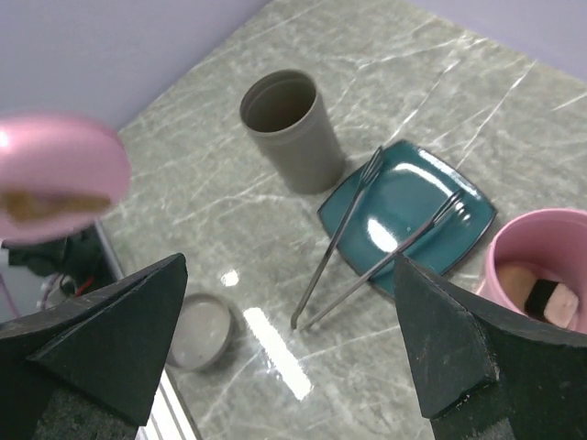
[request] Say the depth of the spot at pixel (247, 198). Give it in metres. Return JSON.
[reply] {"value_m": 0.595}
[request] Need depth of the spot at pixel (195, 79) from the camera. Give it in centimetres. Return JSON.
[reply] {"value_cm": 76.8}
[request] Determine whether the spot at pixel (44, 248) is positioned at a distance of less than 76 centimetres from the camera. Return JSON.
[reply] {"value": true}
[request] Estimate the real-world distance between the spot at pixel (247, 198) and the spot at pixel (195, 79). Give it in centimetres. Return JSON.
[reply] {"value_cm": 34.5}
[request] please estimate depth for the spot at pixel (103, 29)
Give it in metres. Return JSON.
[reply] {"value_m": 0.674}
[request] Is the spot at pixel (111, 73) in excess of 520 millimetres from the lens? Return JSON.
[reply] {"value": true}
